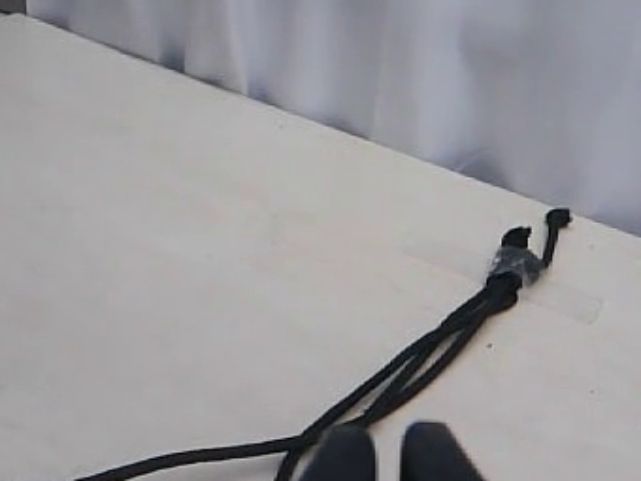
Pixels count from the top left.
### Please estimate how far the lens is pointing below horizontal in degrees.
31

